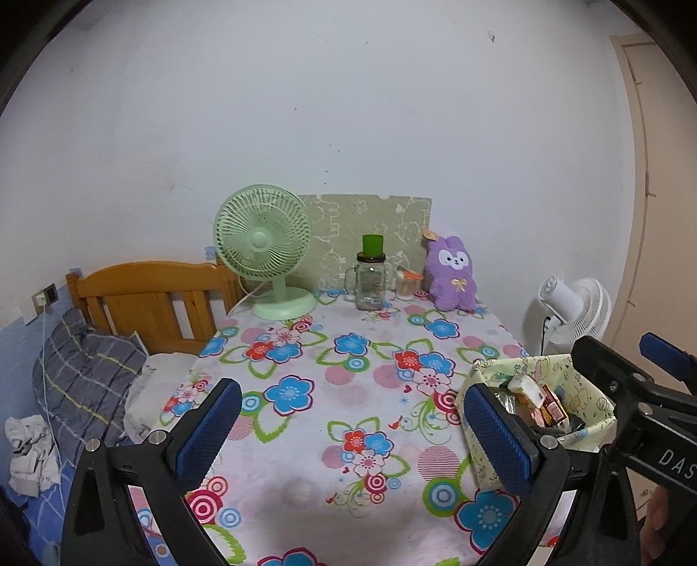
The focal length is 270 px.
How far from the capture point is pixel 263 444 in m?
0.315

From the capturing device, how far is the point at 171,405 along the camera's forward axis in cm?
35.7

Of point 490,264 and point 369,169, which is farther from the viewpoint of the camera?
point 490,264

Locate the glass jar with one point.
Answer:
[370, 283]

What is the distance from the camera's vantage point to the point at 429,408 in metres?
0.379

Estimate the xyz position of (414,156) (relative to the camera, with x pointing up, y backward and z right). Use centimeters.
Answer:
(40.8, -64.4, 17.5)

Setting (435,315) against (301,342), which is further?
(435,315)

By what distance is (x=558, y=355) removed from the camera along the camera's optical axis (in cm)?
31.9

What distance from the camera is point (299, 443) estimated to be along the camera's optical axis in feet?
1.059

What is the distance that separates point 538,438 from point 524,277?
0.930 metres

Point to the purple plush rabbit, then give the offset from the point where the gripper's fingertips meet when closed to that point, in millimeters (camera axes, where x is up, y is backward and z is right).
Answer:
(451, 274), offset (111, -534, 262)

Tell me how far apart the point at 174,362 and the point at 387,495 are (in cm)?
61.9

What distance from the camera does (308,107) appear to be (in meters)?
0.576

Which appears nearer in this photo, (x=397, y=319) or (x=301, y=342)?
(x=301, y=342)

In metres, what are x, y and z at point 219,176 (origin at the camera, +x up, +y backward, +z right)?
(0.368, -0.641, -0.380)

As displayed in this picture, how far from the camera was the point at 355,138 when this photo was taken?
622 millimetres

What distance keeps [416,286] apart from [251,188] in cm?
54.9

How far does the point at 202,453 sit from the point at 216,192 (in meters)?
0.777

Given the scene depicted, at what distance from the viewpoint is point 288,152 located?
2.066 ft
